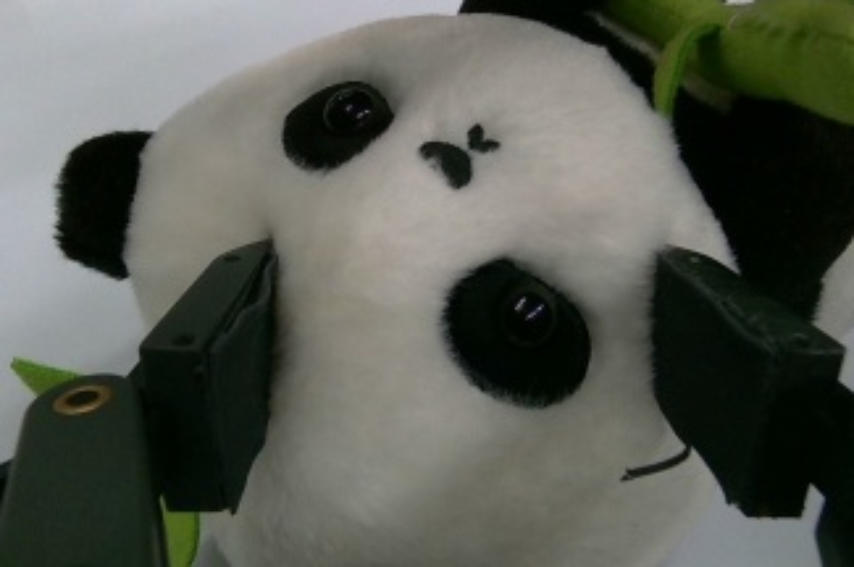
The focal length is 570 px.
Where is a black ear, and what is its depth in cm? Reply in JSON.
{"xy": [98, 179], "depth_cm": 10.4}
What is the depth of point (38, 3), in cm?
25.6
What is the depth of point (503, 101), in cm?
8.9
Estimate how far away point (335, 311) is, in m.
0.084
